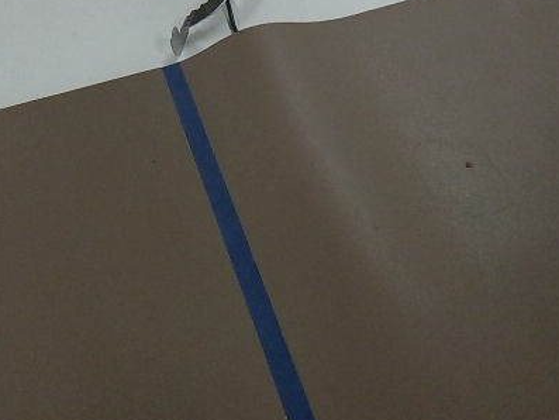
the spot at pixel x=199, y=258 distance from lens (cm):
30
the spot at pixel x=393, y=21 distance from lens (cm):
37
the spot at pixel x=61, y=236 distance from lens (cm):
30
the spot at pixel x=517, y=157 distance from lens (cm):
32
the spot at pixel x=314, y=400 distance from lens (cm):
26
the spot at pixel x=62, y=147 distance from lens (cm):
33
